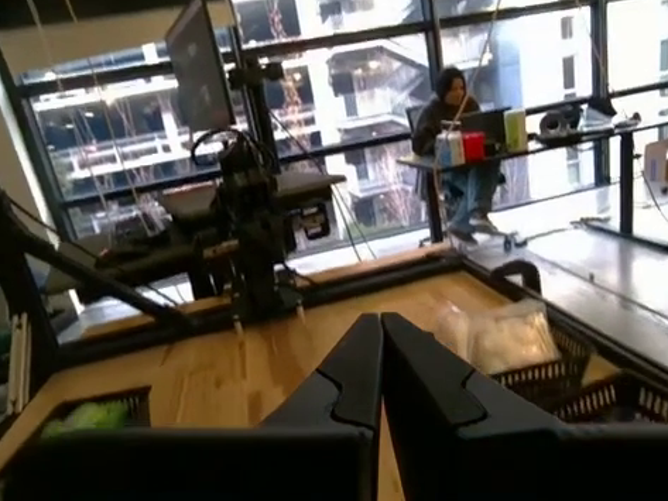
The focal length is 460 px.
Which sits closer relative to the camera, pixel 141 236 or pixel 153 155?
pixel 141 236

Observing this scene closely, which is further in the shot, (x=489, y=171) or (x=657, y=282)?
(x=489, y=171)

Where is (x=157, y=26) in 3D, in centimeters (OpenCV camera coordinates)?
(-133.8, -170.2, 348.3)

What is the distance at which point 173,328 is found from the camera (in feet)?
2.58

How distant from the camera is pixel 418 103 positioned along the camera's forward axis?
146.01 inches

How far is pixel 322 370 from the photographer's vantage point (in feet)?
0.25

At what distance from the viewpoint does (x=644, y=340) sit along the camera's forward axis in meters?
1.97

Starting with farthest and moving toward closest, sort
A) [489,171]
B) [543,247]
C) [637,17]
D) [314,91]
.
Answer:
[637,17]
[314,91]
[543,247]
[489,171]

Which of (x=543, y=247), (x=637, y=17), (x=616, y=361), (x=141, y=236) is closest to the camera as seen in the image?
(x=616, y=361)

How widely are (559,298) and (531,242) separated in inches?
39.94

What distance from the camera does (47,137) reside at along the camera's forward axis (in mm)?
3527

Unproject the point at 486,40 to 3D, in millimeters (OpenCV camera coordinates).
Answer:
(1227, -1693, 3654)

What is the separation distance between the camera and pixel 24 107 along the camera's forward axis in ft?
11.33

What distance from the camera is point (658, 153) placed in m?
3.83

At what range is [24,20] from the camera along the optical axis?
132.68 inches

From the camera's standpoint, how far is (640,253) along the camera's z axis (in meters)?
2.85

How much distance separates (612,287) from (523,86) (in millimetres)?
2040

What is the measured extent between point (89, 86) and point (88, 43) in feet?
1.05

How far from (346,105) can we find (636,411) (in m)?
3.54

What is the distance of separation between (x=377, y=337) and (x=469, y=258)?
2.627 feet

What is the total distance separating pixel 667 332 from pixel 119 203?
3.70 m

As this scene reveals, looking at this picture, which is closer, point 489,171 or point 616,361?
point 616,361

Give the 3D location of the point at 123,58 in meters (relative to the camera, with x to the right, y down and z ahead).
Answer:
(-1.606, -1.466, 3.512)
